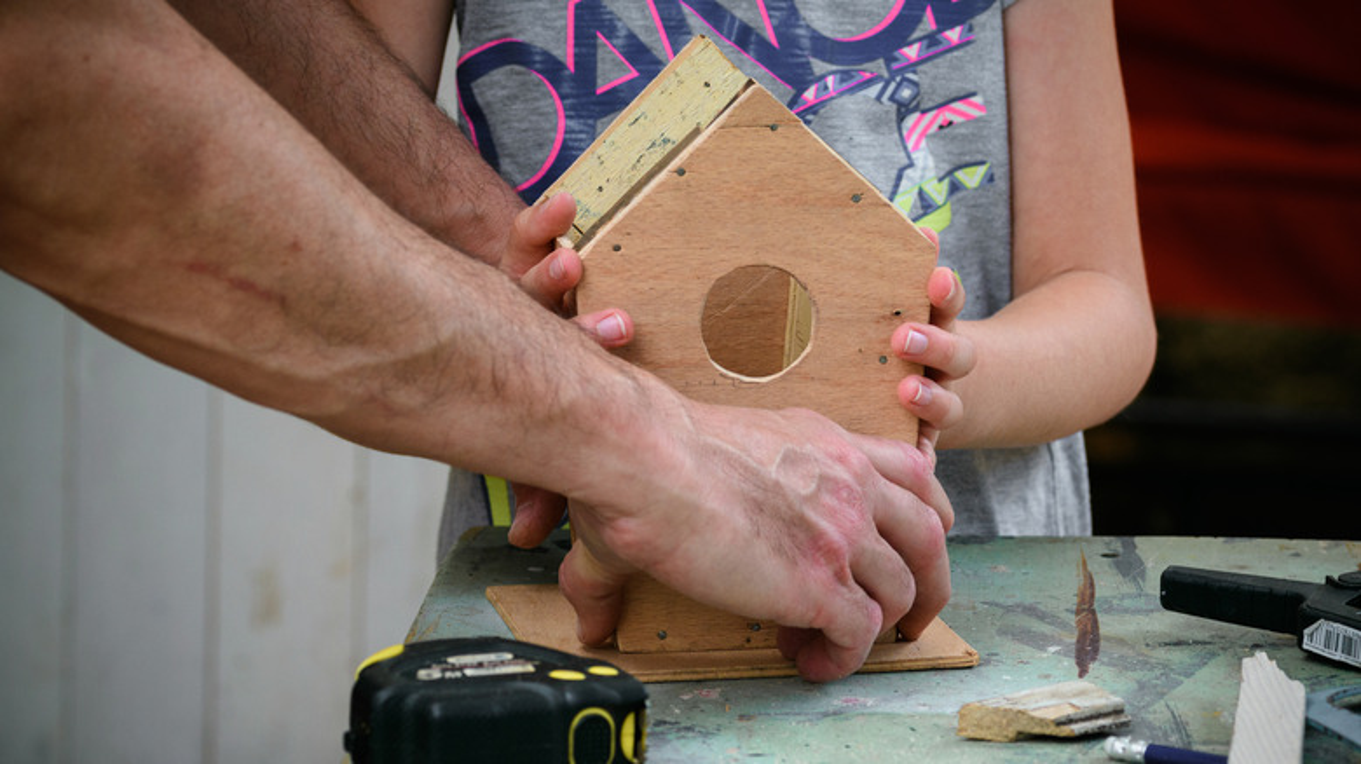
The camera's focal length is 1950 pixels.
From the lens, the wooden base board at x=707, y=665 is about 720mm away.
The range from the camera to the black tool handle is 751mm.
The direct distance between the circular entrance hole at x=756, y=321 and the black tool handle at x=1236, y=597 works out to 219mm.
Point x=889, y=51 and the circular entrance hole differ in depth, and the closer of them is the circular entrance hole.
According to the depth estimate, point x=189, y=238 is 606mm from the camera.
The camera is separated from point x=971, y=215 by 986mm.
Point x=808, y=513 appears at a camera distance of 687mm.
